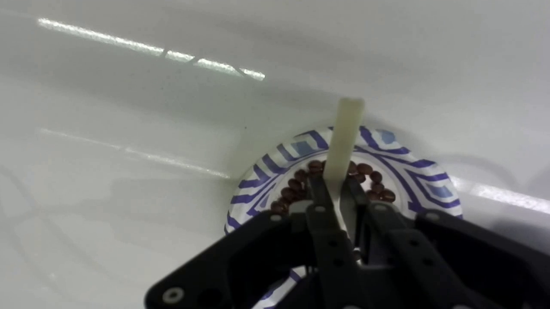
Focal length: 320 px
<question>60 centimeters: is the point at (65, 241) farther than that from the camera?
Options: Yes | No</question>
<answer>No</answer>
<question>7 centimeters: is the spoon near (345, 133) farther than that from the camera?
Options: No | Yes</question>
<answer>Yes</answer>
<question>40 centimeters: is the point at (150, 87) farther than that from the camera?
Options: Yes | No</question>
<answer>No</answer>
<question>10 centimeters: is the point at (515, 44) farther than that from the camera?
Options: Yes | No</question>
<answer>Yes</answer>
<question>13 centimeters: is the point at (477, 116) farther than that from the camera?
Options: No | Yes</question>
<answer>Yes</answer>
<question>20 centimeters: is the point at (420, 243) farther than that from the camera?
Options: Yes | No</question>
<answer>No</answer>
